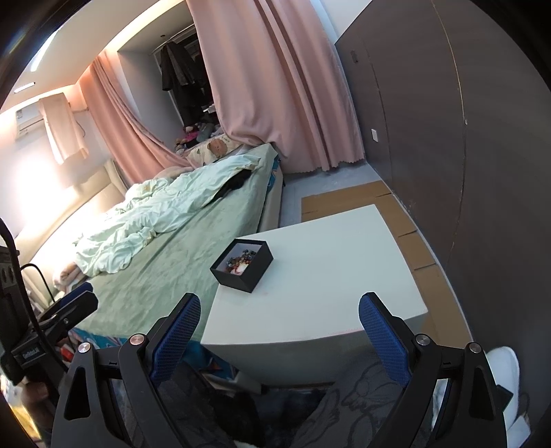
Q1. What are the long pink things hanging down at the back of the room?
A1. Curtains

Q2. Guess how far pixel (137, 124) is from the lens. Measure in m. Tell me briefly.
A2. The depth of pixel (137, 124) is 1.62 metres.

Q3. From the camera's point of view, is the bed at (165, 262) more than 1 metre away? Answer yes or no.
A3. no

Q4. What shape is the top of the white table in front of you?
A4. It is rectangular.

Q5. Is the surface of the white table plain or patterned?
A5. Plain

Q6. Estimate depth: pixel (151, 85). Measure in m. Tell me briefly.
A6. Pixel (151, 85) sits 1.79 metres from the camera.

